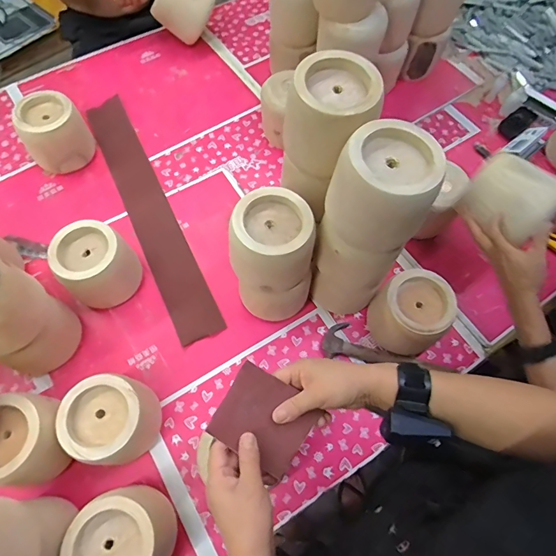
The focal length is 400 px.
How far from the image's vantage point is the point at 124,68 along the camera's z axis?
3.524 feet

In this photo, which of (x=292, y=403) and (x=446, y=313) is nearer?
(x=292, y=403)

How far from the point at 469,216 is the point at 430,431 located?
1.412 ft

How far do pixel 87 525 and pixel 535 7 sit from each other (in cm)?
160.6

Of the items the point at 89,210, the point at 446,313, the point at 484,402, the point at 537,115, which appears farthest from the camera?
the point at 537,115

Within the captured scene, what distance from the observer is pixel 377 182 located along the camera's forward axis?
1.520ft

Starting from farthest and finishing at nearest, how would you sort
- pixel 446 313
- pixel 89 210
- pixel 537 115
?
pixel 537 115, pixel 89 210, pixel 446 313

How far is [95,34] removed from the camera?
1249 millimetres

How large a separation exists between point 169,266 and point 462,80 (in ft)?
3.153

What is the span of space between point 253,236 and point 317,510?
3.368ft

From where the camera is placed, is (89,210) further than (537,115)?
No

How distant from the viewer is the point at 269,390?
0.465m

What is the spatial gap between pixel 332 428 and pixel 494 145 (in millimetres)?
825

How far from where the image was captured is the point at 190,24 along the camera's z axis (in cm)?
105.3

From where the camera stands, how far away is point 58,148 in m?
0.863

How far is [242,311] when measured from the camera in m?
0.799

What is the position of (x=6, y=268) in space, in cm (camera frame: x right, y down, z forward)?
(-39.8, -1.5, 58.0)

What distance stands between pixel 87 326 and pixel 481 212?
0.769 m

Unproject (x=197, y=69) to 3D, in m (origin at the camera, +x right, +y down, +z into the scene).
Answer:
(-0.218, -0.569, 1.076)

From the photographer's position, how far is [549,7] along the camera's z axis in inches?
44.05

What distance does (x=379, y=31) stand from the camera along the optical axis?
82.7 cm

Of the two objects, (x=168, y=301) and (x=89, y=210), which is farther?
(x=89, y=210)

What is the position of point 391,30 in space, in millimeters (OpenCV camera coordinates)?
(251, -549, 878)
